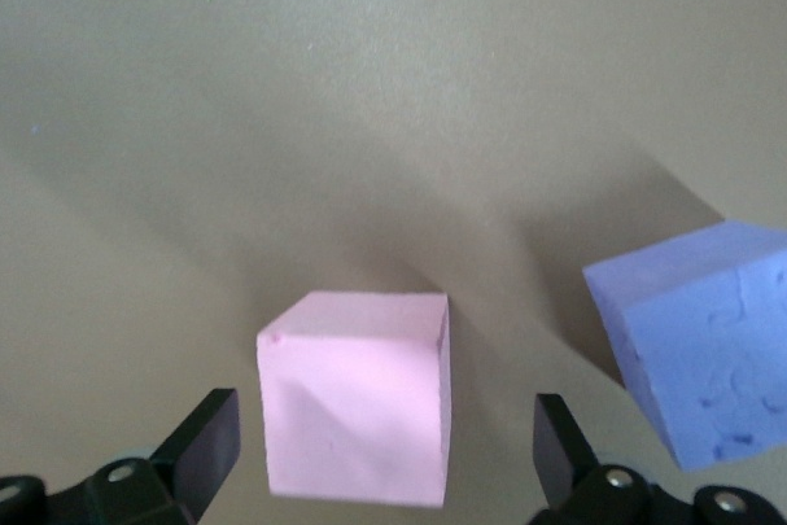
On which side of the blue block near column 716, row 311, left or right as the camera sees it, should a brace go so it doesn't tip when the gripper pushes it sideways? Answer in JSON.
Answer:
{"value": "right"}
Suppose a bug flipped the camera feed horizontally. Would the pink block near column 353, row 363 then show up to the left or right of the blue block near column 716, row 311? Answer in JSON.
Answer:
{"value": "right"}
